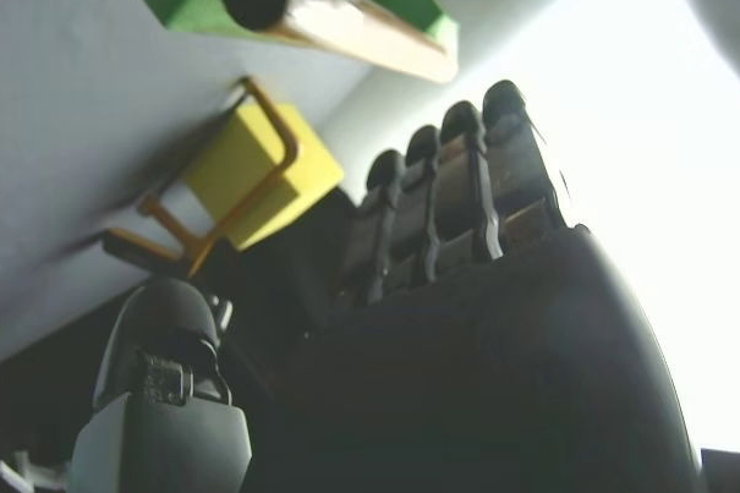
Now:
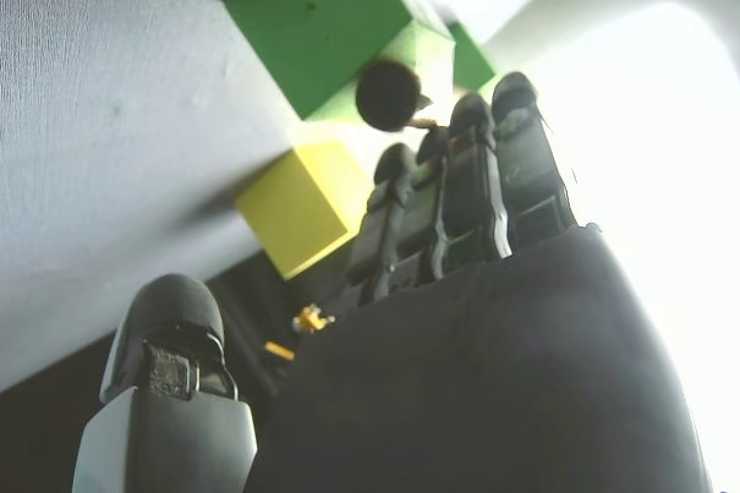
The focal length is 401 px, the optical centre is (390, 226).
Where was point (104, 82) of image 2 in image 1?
out of view
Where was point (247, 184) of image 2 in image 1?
[189, 150]
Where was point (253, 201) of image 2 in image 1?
[201, 173]
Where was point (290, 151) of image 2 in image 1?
[232, 113]
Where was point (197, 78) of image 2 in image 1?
[70, 2]
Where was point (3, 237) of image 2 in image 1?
out of view
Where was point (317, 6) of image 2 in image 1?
out of view
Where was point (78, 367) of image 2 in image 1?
[47, 361]
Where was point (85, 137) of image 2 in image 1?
out of view
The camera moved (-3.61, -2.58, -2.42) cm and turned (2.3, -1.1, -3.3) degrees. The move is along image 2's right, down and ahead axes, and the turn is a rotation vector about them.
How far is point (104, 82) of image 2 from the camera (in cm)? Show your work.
Match in image 1: out of view, so can't triangulate
Estimated depth ~ 17.3 cm
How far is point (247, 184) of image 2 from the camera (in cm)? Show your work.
Match in image 1: (189, 150)
Lens distortion: small
Without the rotation = (189, 150) rotated by (-2.3, 1.1, 3.3) degrees = (204, 156)
Disparity in x = 204 - 247 = -43 px
Pixels from centre = 204 - 390 = -186 px
Depth = (focal length * move right - pixels from centre * move ahead) / disparity = (401 * (-3.61) - (-186) * (-2.42)) / (-43) = (-1447.61 - 450.12) / (-43) = -1897.73 / (-43) = 44.1 cm
